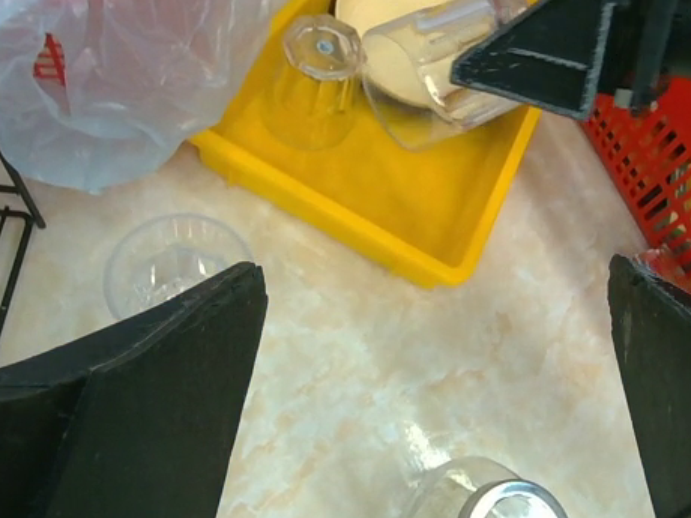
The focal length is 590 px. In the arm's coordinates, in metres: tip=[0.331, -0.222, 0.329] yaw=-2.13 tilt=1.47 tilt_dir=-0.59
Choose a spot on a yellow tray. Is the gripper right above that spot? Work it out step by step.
Yellow tray: at (416, 212)
Spot straight below the gripper: (292, 469)
Gap right in the image ≈ 0.078 m
Gap up in the image ≈ 0.216 m
Image right, in the arm's axes = (cos(yaw), sin(yaw)) = (cos(-2.13), sin(-2.13)) = (-0.531, -0.848)
Image up, in the arm's axes = (-sin(yaw), cos(yaw)) = (0.848, -0.531)
Move = gap right × image right + gap up × image up = 0.078 × (-0.531, -0.848) + 0.216 × (0.848, -0.531) = (0.142, -0.181) m
New position = tip + move = (0.331, -0.222) + (0.142, -0.181) = (0.473, -0.403) m
Distance to move = √(0.142² + (-0.181)²) = 0.230 m
Lined up (within 0.02 m)? 0.230 ≥ 0.02, so no
